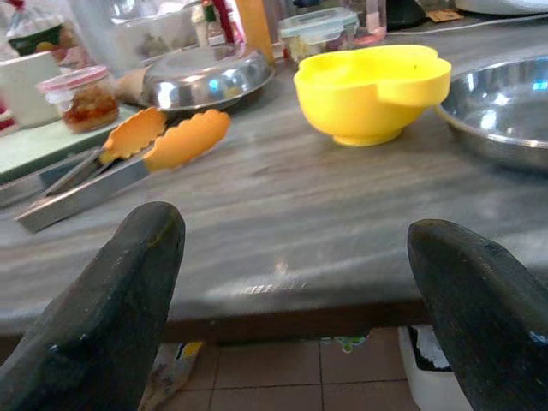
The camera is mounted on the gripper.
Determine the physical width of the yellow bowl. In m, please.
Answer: 0.103 meters
